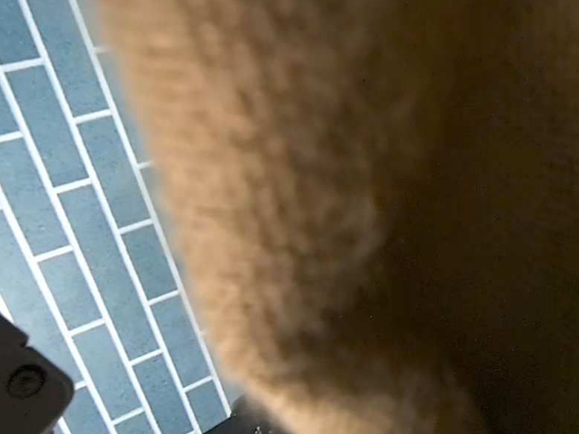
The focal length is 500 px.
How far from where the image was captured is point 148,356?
733 millimetres

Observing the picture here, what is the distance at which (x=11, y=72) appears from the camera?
24.03 inches

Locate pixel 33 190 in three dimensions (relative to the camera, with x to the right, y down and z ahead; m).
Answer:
(-0.258, -0.032, 0.647)

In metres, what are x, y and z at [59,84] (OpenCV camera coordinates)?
(-0.230, -0.136, 0.620)

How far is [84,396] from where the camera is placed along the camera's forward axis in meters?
0.729

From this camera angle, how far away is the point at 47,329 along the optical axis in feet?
2.279

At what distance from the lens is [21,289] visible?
2.218 ft

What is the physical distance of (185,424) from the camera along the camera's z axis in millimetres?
777

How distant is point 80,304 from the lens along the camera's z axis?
694 mm

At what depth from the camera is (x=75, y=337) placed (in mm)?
704

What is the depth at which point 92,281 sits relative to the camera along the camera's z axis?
2.260ft
